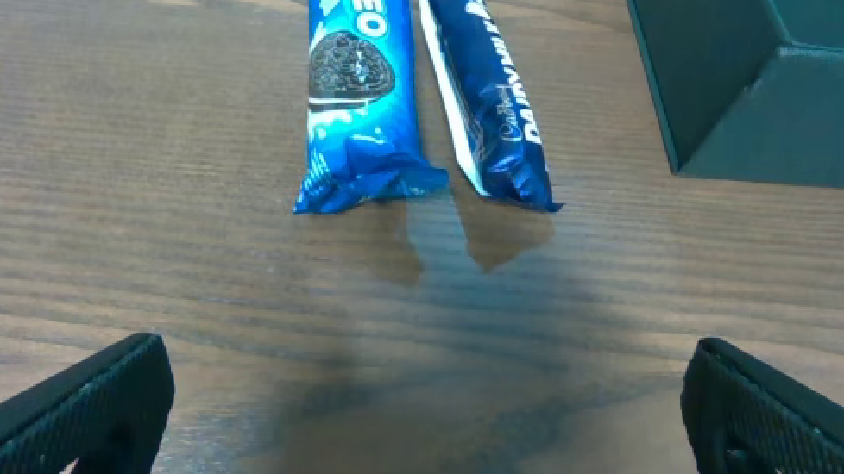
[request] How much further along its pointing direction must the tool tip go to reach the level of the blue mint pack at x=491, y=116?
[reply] 147 millimeters.
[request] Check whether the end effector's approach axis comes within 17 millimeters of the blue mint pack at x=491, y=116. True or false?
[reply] False.
